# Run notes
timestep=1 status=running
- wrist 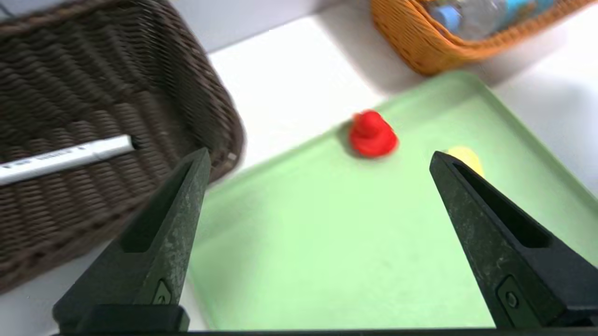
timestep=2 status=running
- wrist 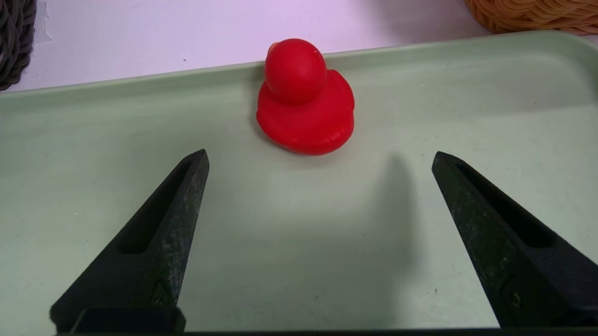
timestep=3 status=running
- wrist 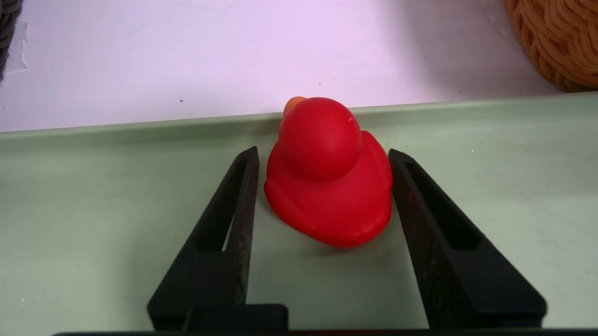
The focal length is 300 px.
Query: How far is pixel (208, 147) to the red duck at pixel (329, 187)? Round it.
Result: That's roughly 6 cm.
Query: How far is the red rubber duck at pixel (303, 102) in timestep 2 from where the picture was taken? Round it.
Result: Maybe 13 cm.
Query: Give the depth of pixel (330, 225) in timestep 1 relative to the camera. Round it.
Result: That's 29 cm.
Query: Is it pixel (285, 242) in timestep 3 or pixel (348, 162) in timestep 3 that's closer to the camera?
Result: Pixel (348, 162) in timestep 3 is closer.
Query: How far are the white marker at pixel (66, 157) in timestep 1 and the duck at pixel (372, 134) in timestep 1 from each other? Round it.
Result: About 29 cm, straight-line.
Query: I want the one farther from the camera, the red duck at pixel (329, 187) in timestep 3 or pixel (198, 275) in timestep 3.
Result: the red duck at pixel (329, 187) in timestep 3
